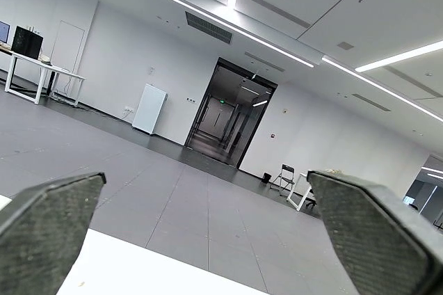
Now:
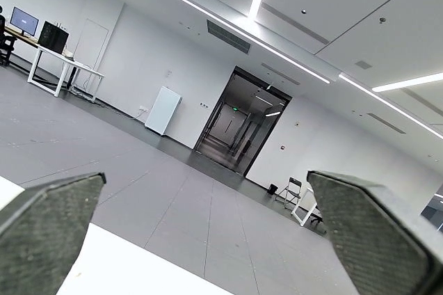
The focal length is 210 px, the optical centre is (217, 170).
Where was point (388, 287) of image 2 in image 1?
on the gripper
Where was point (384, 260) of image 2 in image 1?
on the gripper
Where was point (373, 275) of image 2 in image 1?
on the gripper
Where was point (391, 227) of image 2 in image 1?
on the gripper
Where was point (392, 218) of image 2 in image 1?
on the gripper
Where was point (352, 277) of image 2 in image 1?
on the gripper
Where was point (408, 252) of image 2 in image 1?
on the gripper
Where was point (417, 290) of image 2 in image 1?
on the gripper
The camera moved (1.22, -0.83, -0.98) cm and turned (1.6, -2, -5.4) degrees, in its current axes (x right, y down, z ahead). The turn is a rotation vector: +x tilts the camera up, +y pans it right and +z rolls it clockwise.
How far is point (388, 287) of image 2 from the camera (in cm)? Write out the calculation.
Match in image 1: it moves with the camera, so can't triangulate
Depth by eye ≈ 5.6 cm
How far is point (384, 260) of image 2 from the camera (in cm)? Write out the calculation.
Match in image 1: it moves with the camera, so can't triangulate
Depth by eye ≈ 5.7 cm
